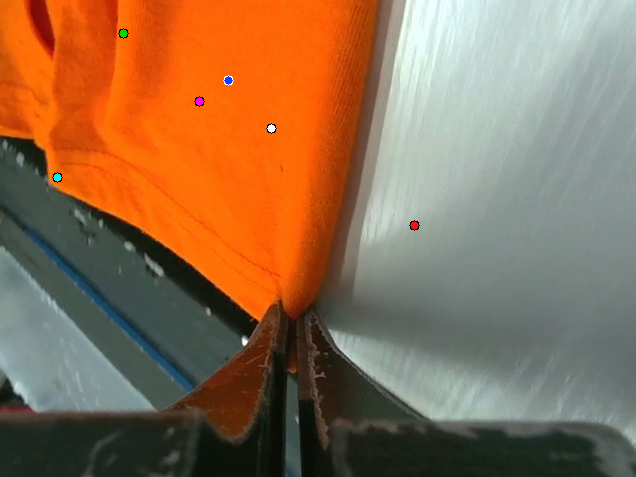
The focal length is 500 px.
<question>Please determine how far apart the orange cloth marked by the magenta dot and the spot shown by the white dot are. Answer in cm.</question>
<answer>2.8</answer>
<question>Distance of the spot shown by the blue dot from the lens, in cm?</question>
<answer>12.6</answer>
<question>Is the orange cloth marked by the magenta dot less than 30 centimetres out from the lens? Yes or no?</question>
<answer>Yes</answer>
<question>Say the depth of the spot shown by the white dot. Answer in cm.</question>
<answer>12.1</answer>
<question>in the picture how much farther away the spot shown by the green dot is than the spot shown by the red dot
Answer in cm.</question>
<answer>2.9</answer>
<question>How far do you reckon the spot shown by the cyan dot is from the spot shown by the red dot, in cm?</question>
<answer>15.5</answer>
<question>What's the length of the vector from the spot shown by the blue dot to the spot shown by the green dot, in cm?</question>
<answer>3.7</answer>
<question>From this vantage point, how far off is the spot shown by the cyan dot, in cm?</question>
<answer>19.7</answer>
